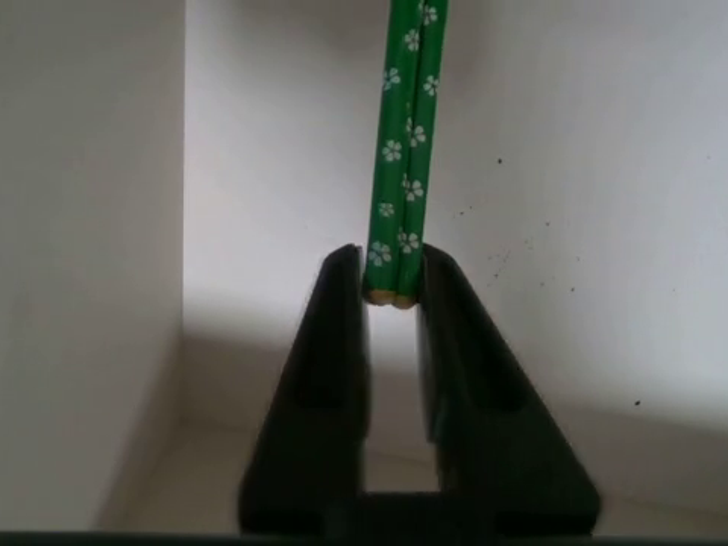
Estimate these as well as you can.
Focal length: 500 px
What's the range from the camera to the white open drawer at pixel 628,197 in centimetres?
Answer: About 19.2 centimeters.
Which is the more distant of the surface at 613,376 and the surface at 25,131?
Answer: The surface at 613,376.
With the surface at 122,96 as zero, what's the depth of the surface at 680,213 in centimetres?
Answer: About 3.8 centimeters.
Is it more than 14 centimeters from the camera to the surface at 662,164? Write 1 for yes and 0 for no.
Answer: 1
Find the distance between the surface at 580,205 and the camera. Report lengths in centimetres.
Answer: About 19.5 centimeters.
